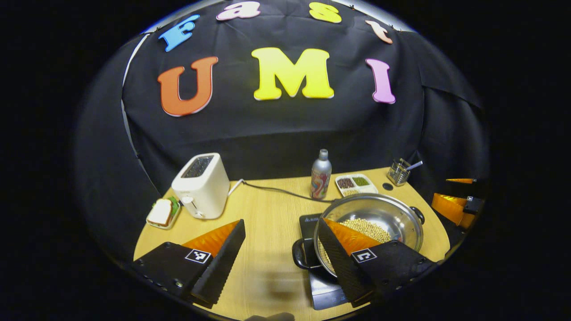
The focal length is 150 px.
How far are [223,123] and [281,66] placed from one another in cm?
36.1

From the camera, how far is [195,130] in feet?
1.716

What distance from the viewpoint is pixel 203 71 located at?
0.398 metres

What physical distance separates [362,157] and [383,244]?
2.430 ft

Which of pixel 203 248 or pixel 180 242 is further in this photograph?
pixel 180 242

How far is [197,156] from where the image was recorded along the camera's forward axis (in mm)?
481

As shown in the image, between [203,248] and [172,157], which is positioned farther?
[172,157]

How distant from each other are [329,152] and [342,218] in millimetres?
414

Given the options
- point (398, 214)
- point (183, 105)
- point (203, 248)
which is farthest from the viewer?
point (183, 105)

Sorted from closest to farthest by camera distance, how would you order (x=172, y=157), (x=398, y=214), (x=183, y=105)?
(x=398, y=214) → (x=183, y=105) → (x=172, y=157)

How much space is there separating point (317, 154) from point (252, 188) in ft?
1.134

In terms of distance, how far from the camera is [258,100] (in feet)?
1.686

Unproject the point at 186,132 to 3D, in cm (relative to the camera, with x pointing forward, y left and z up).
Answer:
(51.7, 43.7, 15.4)

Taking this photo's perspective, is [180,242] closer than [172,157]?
Yes

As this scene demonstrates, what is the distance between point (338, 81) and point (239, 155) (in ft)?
1.945

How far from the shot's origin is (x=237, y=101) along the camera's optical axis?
19.72 inches

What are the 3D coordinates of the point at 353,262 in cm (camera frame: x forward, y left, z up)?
(6.1, -4.3, -7.1)

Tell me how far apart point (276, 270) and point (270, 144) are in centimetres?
52.3

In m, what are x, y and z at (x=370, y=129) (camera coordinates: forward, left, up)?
(0.631, -0.452, 0.196)

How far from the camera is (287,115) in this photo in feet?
1.832

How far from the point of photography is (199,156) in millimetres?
481

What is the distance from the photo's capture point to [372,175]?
54.2cm

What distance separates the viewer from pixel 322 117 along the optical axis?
58.0 centimetres
